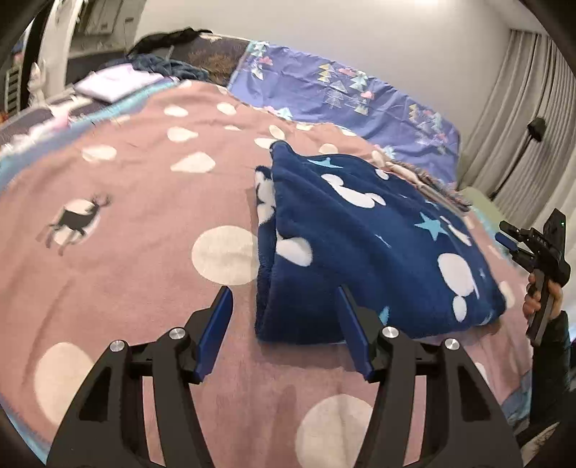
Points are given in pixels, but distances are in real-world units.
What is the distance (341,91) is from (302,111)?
258mm

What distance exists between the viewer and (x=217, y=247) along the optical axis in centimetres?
21.4

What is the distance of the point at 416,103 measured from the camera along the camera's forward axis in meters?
1.036

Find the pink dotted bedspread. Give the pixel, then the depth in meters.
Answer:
(151, 201), 0.237 meters

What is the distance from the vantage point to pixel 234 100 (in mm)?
711

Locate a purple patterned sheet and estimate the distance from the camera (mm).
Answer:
[345, 97], 1009 mm

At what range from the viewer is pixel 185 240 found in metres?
0.209

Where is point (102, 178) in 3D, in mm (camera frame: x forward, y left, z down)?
(234, 266, -81)

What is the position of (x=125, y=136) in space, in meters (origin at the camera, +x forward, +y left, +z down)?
(0.333, 0.325, -0.197)

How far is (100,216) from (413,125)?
1476mm

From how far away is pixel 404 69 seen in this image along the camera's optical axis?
989 mm

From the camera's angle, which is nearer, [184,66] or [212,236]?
[212,236]

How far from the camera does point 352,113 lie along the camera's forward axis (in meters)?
1.036

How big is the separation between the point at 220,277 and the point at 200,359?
0.421ft

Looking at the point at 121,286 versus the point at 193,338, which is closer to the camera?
the point at 193,338

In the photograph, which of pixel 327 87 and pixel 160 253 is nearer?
pixel 160 253

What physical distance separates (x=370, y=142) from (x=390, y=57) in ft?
2.188

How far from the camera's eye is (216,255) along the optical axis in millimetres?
208

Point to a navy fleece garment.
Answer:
(367, 237)

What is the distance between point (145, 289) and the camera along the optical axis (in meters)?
0.159
